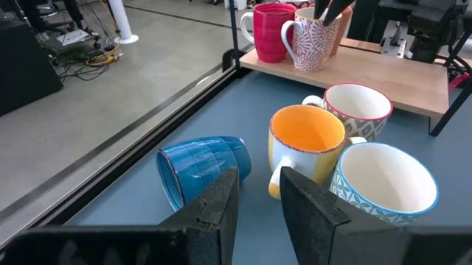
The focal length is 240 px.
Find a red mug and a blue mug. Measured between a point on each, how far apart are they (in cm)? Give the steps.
Red mug: at (272, 32), depth ≈ 47.6 cm
Blue mug: at (203, 169), depth ≈ 26.1 cm
Gap in the image plane ≈ 26.6 cm
Depth gap = 47.6 − 26.1 = 21.5 cm
Straight-line distance = √(gap in the image plane² + depth gap²) = √(26.6² + 21.5²) = 34.2 cm
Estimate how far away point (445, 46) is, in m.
0.529
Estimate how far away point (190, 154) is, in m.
0.262
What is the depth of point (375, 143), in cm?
24.9
